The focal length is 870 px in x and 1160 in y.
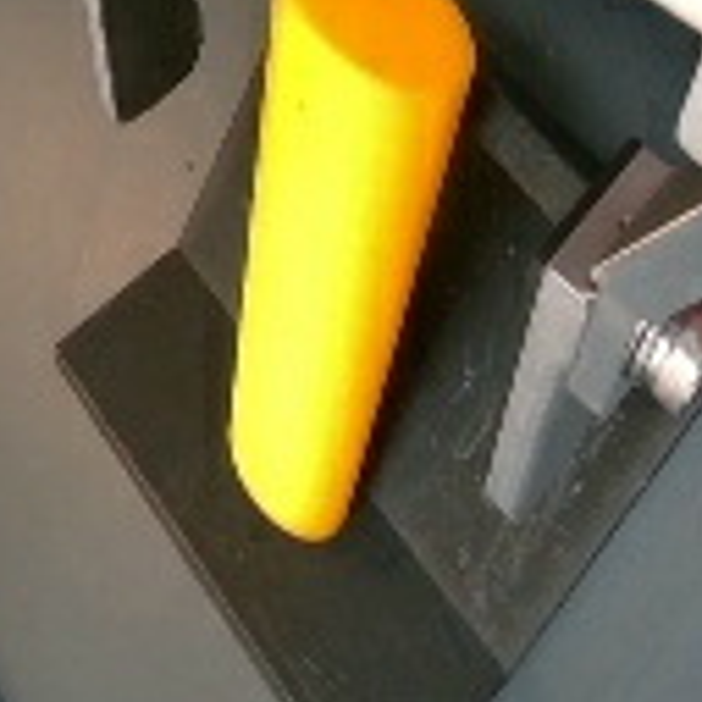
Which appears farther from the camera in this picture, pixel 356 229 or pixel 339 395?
pixel 339 395

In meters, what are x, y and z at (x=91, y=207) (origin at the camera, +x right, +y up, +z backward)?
(-0.079, 0.033, -0.257)

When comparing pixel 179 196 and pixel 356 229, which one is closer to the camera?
pixel 356 229

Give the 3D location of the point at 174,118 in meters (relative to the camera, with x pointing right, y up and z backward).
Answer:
(-0.050, 0.049, -0.241)

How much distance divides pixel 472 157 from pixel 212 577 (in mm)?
91

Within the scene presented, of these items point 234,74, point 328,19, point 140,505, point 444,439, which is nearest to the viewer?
point 328,19

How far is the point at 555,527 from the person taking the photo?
7.41 inches

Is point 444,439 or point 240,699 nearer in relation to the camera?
point 444,439

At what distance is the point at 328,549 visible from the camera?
202 mm

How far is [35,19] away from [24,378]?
3.35 inches

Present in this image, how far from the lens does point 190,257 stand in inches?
9.11

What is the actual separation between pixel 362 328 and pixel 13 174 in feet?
0.55

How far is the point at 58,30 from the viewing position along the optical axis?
0.26 m

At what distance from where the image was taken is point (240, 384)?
0.615 ft

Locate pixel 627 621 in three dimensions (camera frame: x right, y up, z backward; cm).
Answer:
(5.9, -4.4, -18.9)

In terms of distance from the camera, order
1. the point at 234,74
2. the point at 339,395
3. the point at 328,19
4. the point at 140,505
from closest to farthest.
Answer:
the point at 328,19 → the point at 339,395 → the point at 234,74 → the point at 140,505

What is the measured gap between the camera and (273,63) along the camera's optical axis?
138 millimetres

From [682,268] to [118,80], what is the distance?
0.10 m

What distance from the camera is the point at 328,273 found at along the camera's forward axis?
0.15m

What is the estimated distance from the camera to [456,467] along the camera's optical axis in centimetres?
19.8

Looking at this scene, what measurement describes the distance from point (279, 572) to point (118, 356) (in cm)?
5.9

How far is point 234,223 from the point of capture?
0.22 meters

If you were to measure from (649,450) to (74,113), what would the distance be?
17.8 cm
